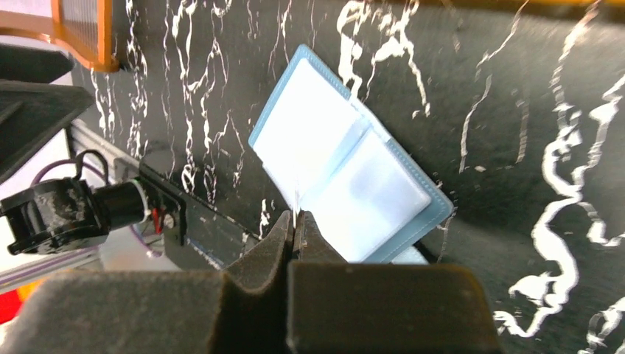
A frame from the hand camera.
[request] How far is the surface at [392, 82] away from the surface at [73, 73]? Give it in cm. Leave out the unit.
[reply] 60.7
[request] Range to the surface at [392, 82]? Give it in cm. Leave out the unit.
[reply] 20.2
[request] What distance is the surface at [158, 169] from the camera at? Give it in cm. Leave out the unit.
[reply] 43.1
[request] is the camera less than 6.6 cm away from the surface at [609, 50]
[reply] No
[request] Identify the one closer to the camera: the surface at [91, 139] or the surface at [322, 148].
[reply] surface at [322, 148]
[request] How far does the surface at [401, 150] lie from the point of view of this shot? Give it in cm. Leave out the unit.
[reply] 19.9
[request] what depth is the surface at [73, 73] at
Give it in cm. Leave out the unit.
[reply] 55.8
